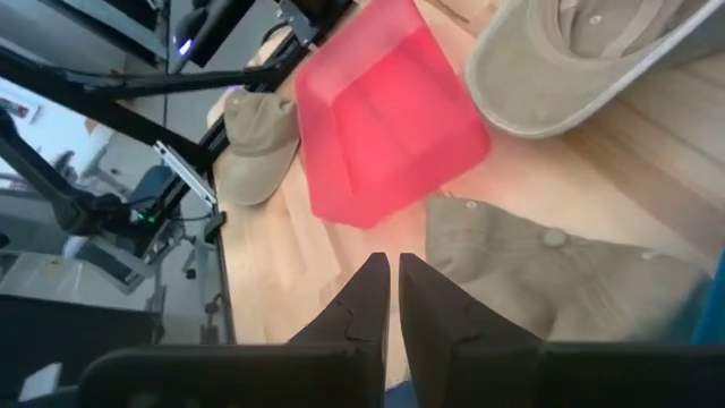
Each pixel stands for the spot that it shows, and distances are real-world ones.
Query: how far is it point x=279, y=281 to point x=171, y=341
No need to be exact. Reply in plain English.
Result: About 2054 millimeters.
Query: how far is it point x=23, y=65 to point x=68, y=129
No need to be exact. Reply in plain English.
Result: About 4285 millimeters.
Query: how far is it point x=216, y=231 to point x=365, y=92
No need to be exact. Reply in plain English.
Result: About 344 millimeters.
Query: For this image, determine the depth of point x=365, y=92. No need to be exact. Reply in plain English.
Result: I'd estimate 509 millimeters.
